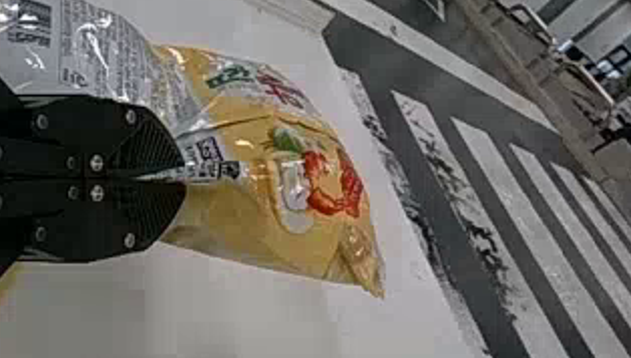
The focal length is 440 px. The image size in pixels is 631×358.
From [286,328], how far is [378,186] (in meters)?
0.28

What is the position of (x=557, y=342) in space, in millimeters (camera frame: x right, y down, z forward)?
(1285, 871, 2296)

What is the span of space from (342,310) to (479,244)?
2.21 m

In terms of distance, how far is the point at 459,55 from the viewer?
5.03 m

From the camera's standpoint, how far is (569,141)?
5.92 meters

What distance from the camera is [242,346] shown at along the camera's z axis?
324mm

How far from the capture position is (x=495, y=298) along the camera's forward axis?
7.146 feet

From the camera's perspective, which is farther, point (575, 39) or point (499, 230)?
point (575, 39)

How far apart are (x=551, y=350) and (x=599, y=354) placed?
0.57 m

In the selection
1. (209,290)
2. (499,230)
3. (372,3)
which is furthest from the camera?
(372,3)

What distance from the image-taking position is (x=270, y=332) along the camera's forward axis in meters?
0.35

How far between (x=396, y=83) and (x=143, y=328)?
3078 millimetres

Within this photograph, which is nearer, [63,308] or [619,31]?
[63,308]

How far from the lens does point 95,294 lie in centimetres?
28.3

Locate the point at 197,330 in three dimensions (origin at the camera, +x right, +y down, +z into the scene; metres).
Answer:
(-0.084, 0.108, 0.311)

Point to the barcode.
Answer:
[31, 21]

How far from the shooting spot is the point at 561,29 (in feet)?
35.95

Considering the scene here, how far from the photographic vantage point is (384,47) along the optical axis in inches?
137.80
